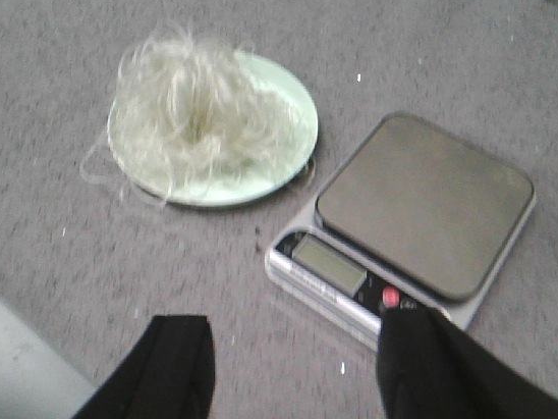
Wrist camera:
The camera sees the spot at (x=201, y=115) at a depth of 0.39 m.
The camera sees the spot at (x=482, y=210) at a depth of 0.38 m.
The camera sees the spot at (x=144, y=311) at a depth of 0.37 m.
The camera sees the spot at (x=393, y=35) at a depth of 0.55 m.
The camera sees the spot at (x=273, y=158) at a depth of 0.42 m.
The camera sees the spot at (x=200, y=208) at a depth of 0.42 m.
